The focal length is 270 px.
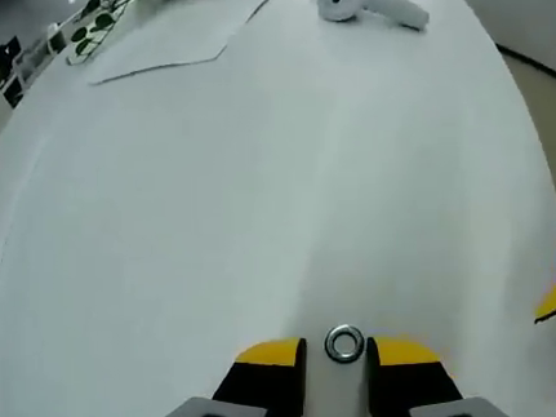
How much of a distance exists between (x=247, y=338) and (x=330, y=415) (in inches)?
2.32

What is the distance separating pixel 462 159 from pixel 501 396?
159 mm

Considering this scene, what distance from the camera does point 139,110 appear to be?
9.71 inches

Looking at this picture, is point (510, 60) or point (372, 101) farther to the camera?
point (510, 60)

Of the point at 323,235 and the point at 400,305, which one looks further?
the point at 323,235

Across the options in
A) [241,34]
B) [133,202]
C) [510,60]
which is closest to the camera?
[133,202]

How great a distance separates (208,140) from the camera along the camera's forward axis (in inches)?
7.95

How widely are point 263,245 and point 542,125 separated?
180.8 cm

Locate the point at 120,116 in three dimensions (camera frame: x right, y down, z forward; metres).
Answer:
(-0.177, -0.098, 0.252)

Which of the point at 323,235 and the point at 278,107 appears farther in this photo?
the point at 278,107

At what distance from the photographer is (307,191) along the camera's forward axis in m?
0.165

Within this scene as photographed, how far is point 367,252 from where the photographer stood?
0.141 meters

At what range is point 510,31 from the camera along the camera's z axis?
1156 mm

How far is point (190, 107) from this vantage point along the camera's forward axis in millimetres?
227

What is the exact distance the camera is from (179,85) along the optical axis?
25.0cm

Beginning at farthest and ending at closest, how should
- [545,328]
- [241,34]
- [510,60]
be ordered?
[510,60] → [241,34] → [545,328]

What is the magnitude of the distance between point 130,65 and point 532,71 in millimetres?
2475

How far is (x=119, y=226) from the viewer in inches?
7.19

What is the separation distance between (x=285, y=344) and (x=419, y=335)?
71 millimetres

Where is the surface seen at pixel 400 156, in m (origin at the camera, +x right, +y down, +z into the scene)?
(0.079, -0.035, 0.164)

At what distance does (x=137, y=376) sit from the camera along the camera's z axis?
131 millimetres

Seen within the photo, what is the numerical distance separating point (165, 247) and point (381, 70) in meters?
0.224

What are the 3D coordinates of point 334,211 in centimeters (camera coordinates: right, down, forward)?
(3.3, 0.1, 15.6)
